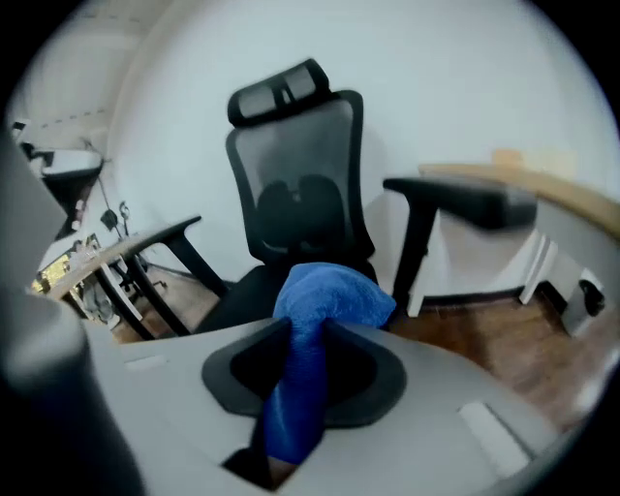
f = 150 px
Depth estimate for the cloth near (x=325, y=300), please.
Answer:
Around 101 mm.
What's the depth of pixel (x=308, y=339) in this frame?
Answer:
Around 97 mm.
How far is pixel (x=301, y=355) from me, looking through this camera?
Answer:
Around 96 mm.
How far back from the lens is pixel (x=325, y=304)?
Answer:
Around 101 mm.
